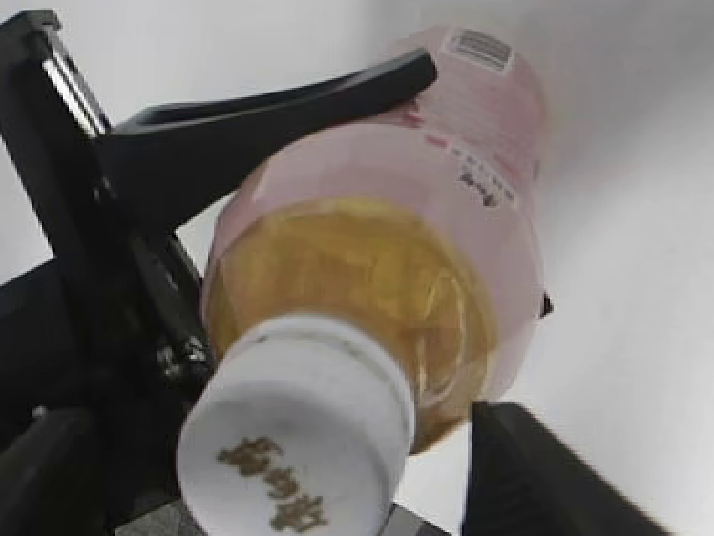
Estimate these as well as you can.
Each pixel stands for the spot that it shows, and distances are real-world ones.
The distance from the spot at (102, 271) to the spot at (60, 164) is 2.6 cm.
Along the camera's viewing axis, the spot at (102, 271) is 20.1 cm out.
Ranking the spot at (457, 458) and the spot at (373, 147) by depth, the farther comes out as the spot at (457, 458).
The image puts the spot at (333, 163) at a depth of 15.5 cm.
